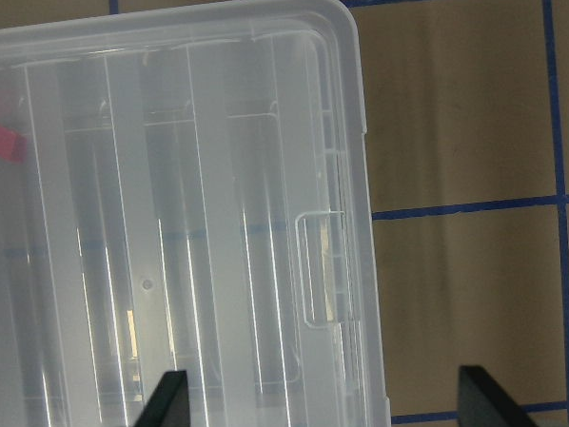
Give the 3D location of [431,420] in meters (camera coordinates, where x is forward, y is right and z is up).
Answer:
(0.508, 0.170, -0.241)

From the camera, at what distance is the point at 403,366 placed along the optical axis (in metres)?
0.51

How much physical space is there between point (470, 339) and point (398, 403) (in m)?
0.11

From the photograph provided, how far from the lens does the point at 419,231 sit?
19.60 inches

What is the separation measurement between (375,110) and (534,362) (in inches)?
13.42

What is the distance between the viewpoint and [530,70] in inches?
19.14

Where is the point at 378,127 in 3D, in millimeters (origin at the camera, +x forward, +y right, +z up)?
(493, 104, 95)

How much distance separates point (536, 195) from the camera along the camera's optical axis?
493 mm

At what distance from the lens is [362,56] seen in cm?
49.0

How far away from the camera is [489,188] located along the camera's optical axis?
49.4cm

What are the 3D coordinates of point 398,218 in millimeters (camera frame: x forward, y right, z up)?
(497, 128, -5)

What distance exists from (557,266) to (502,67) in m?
0.23

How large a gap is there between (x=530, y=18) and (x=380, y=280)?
0.33 m

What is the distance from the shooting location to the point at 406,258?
0.50 metres

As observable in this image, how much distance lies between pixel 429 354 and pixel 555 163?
25.7 cm

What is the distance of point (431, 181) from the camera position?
19.47 inches

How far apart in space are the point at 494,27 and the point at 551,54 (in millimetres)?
70

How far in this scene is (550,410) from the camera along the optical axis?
1.654 feet
